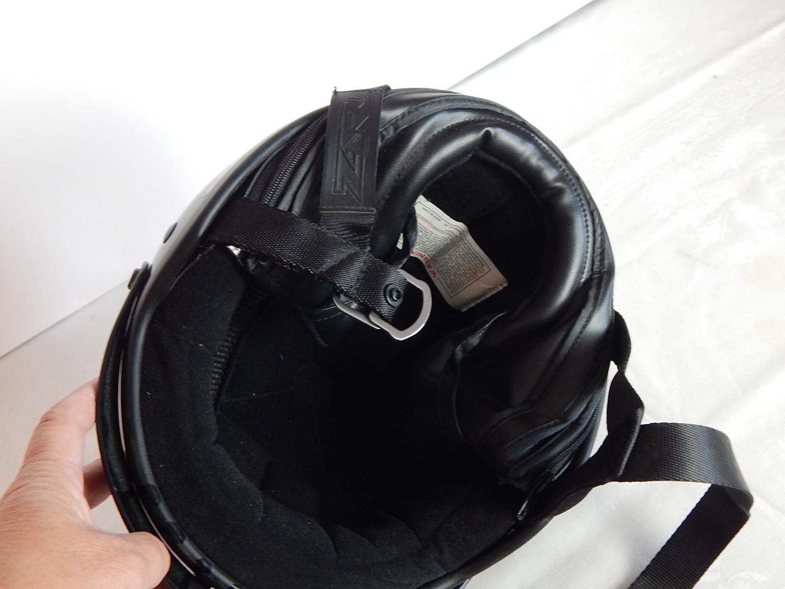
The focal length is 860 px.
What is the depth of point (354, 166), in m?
0.396
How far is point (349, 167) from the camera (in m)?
0.396
